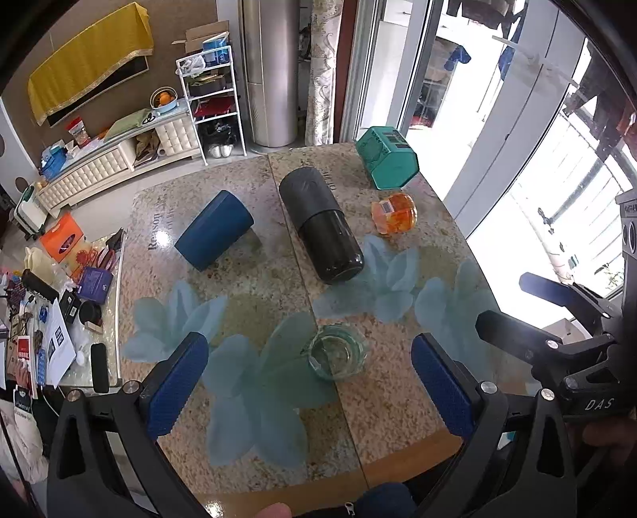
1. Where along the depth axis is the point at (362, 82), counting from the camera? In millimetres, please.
roughly 1229mm
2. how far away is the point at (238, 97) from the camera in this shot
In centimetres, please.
roughly 131.3cm
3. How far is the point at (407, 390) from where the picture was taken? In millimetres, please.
roughly 289mm
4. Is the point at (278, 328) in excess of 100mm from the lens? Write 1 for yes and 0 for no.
1
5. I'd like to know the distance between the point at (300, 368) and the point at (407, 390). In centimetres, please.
roughly 15.3cm
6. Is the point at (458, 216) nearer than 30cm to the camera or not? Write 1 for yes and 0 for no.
0
